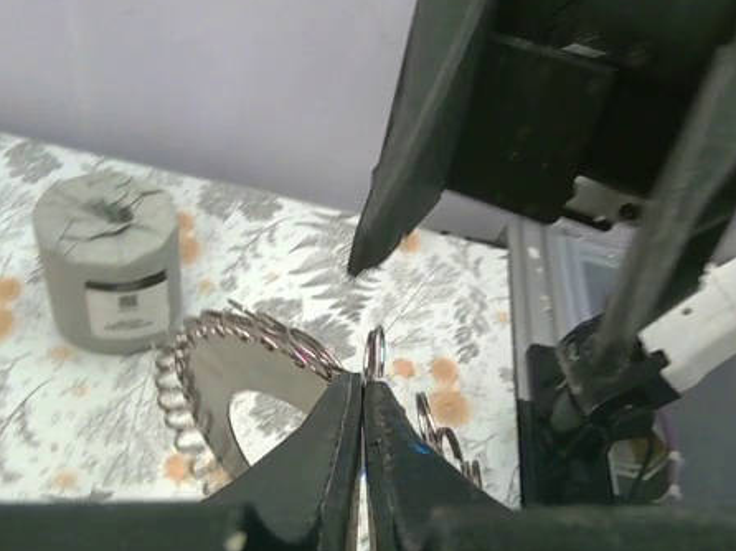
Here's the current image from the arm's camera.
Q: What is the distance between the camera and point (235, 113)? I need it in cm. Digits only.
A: 70.3
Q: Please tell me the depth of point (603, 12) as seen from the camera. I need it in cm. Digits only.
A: 17.5
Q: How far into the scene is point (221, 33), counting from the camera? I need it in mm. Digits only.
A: 645
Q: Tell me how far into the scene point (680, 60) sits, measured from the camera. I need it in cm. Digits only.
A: 17.3
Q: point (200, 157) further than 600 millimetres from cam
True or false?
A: true
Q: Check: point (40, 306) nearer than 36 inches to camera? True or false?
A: true
